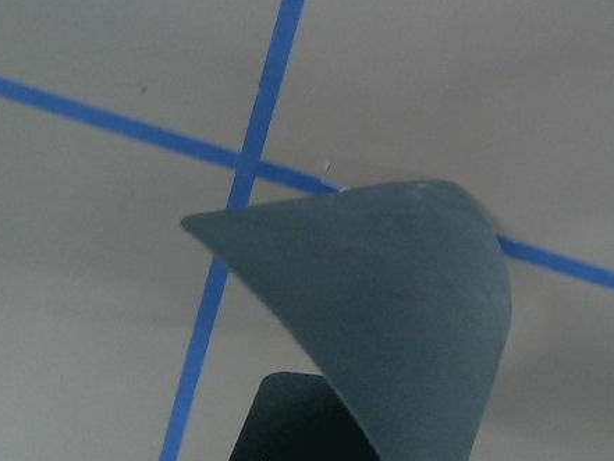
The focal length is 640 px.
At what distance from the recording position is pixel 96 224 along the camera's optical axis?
33.4cm

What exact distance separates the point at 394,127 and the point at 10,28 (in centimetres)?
18.3

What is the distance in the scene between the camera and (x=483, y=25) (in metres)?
0.283

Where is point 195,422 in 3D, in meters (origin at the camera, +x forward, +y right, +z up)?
(0.367, -0.062, -0.107)

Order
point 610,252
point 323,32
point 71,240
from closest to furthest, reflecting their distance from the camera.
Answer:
point 323,32 < point 610,252 < point 71,240

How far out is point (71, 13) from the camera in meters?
0.300

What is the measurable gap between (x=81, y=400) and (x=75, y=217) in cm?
10.7

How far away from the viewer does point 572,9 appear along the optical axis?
10.92 inches

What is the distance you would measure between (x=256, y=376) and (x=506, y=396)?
5.36 inches

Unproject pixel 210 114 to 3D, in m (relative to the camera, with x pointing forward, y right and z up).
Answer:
(0.309, -0.045, 0.055)

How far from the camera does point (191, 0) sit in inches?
11.54

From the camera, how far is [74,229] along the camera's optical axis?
0.336m

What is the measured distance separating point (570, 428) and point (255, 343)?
0.590 feet

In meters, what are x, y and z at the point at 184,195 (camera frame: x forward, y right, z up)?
(0.324, -0.060, 0.017)

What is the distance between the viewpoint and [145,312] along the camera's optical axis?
1.140ft

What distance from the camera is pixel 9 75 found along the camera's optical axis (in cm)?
31.2

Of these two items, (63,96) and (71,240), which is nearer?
(63,96)

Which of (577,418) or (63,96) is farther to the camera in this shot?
(577,418)

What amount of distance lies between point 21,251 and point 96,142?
7.3cm

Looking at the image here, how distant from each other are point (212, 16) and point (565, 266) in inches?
8.29

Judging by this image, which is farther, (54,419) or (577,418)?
(54,419)

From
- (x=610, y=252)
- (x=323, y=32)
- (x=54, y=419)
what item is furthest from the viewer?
(x=54, y=419)

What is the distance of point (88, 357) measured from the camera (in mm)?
359
